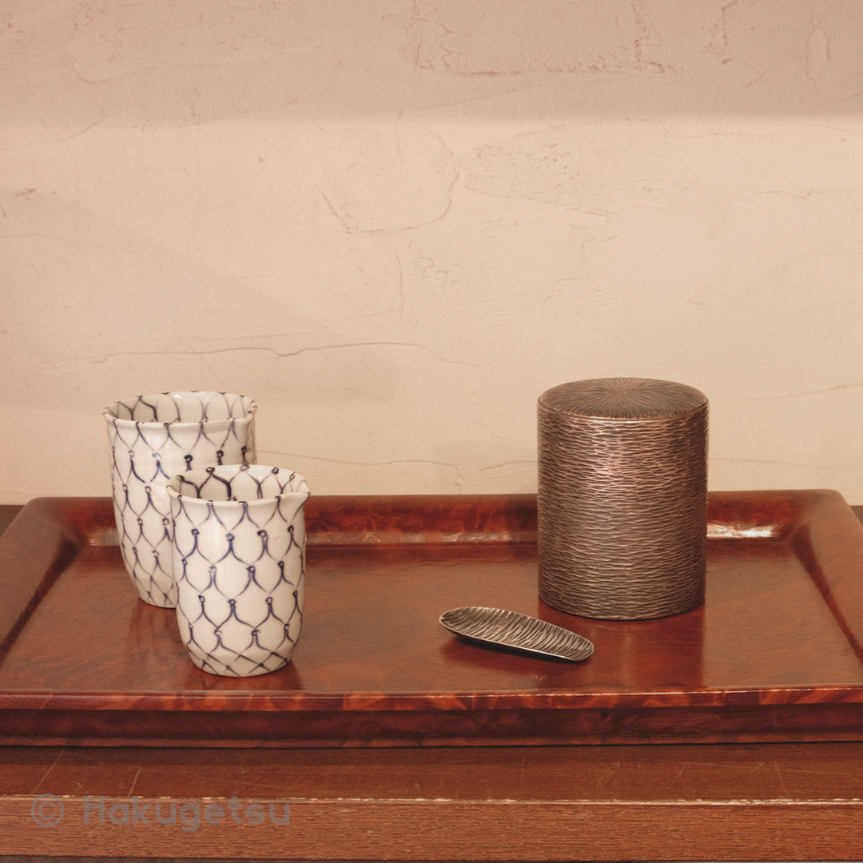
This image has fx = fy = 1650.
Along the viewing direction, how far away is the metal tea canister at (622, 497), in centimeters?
Around 76.3 centimeters.
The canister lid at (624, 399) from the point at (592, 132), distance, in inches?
Around 10.1 inches.
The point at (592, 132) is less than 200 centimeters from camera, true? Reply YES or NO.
YES.
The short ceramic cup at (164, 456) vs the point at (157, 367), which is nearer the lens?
The short ceramic cup at (164, 456).
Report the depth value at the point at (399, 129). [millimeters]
Around 976 millimeters.
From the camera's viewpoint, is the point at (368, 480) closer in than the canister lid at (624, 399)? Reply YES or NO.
NO.
